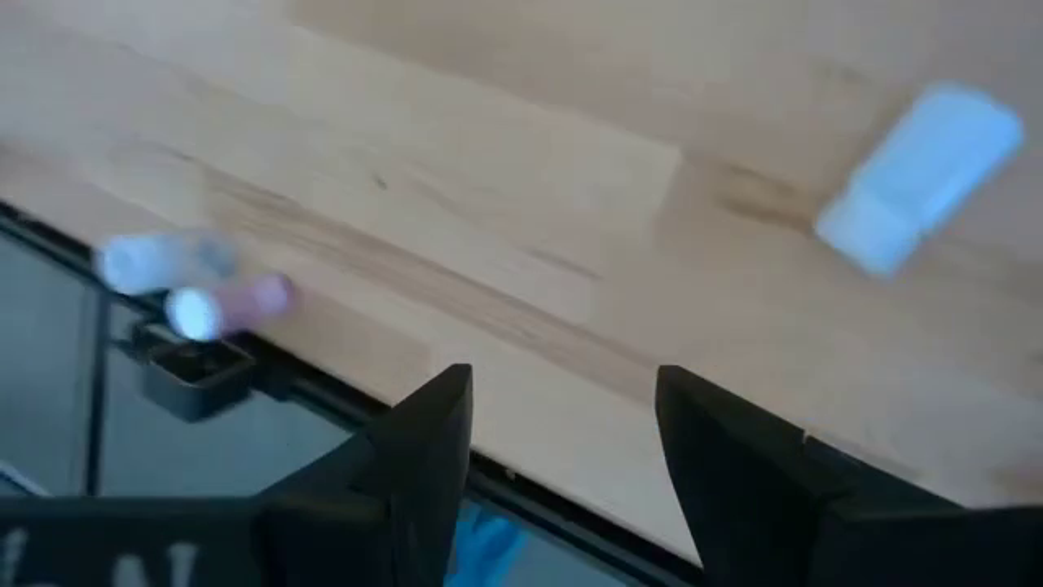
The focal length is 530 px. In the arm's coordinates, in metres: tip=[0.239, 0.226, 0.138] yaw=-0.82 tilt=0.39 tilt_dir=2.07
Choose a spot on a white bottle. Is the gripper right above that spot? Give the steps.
White bottle: pixel (957, 136)
Where the gripper would land: (663, 253)
Gap right in the image ~ 0.096 m
Gap up in the image ~ 0.050 m
Image right, in the arm's axes = (cos(yaw), sin(yaw)) = (cos(-0.82), sin(-0.82)) = (0.682, -0.731)
Image up, in the arm's axes = (-sin(yaw), cos(yaw)) = (0.731, 0.682)
Move = gap right * image right + gap up * image up = 0.096 * (0.682, -0.731) + 0.050 * (0.731, 0.682) = (0.102, -0.036) m
Target = tip + move = (0.239, 0.226) + (0.102, -0.036) = (0.341, 0.190) m
Distance to move = sqrt(0.102**2 + (-0.036)**2) = 0.108 m
Lined up (within 0.02 m)? 0.108 >= 0.02, so no
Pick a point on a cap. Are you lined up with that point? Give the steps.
Cap: pixel (859, 227)
Where the gripper would land: (663, 253)
Gap right in the image ~ 0.071 m
Gap up in the image ~ 0.019 m
Image right, in the arm's axes = (cos(yaw), sin(yaw)) = (cos(-0.82), sin(-0.82)) = (0.682, -0.731)
Image up, in the arm's axes = (-sin(yaw), cos(yaw)) = (0.731, 0.682)
Move = gap right * image right + gap up * image up = 0.071 * (0.682, -0.731) + 0.019 * (0.731, 0.682) = (0.062, -0.039) m
Target = tip + move = (0.239, 0.226) + (0.062, -0.039) = (0.301, 0.187) m
Distance to move = sqrt(0.062**2 + (-0.039)**2) = 0.073 m
Lined up (within 0.02 m)? 0.073 >= 0.02, so no
